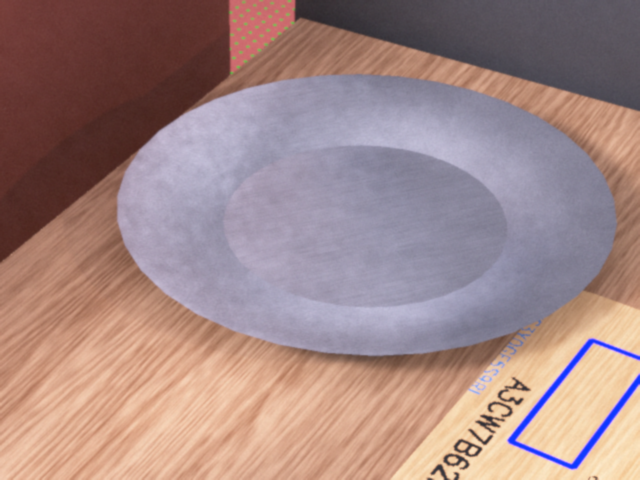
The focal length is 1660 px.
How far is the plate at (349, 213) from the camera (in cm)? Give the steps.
Physical span ≈ 25.4 cm
Edge pixels: (117, 199), (615, 230)
Span in the image = sqrt((615 - 117)^2 + (230 - 199)^2) = 499 px
Depth = focal length * physical span / span in the image = 1660 * 25.4 / 499 = 84.5 cm
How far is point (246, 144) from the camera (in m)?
0.916
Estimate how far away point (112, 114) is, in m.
1.009
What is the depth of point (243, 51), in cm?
254.9
